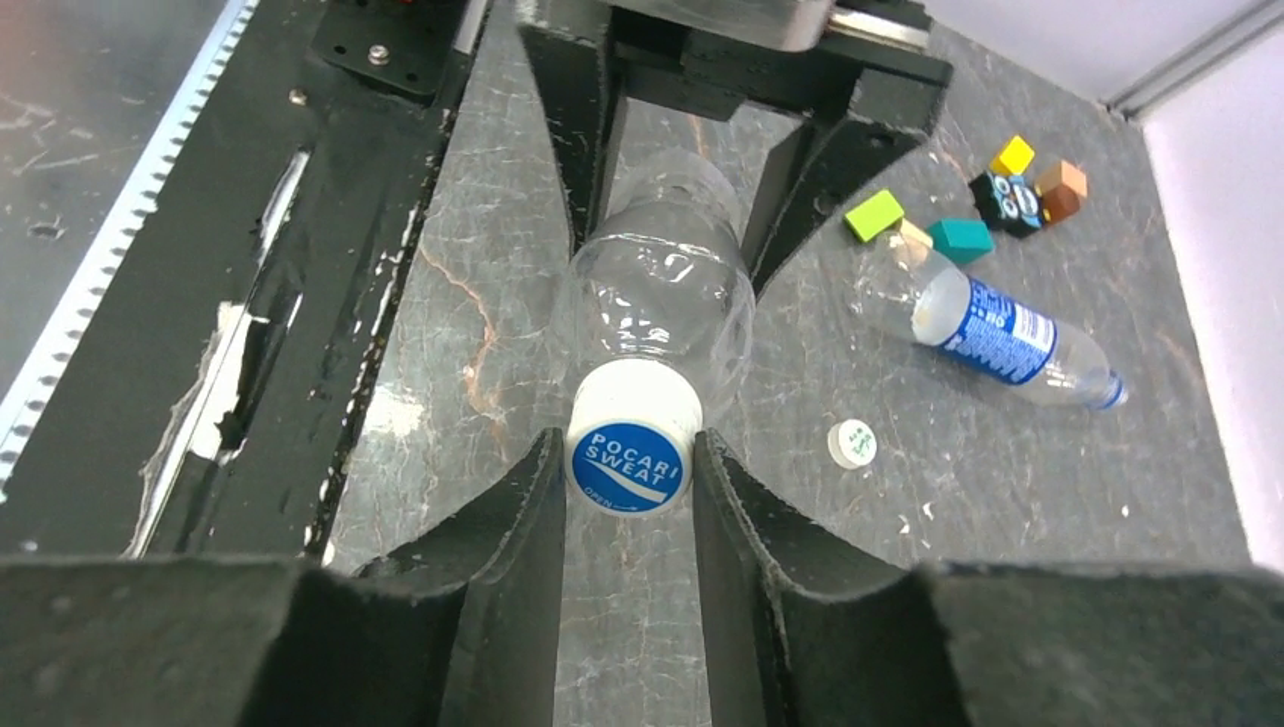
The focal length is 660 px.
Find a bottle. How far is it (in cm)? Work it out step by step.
Pixel: (653, 309)
Endpoints: (553, 323), (750, 344)
Apparent size = √((750 − 553)² + (344 − 323)²) = 198 px
Actual size ≈ 5.5 cm
Depth = focal length × actual size / apparent size = 660 × 5.5 / 198 = 18.3 cm
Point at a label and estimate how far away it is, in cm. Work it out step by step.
Pixel: (1001, 341)
Endpoints: (984, 371), (1018, 303)
Apparent size = √((1018 − 984)² + (371 − 303)²) = 76 px
Actual size ≈ 5.0 cm
Depth = focal length × actual size / apparent size = 660 × 5.0 / 76 = 43.4 cm
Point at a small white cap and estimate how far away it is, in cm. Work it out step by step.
Pixel: (853, 446)
Endpoints: (852, 420), (852, 468)
Apparent size = 468 − 420 = 48 px
Actual size ≈ 3.0 cm
Depth = focal length × actual size / apparent size = 660 × 3.0 / 48 = 41.2 cm
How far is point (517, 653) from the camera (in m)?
0.07
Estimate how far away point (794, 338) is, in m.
0.43
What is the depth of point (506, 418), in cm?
34.2
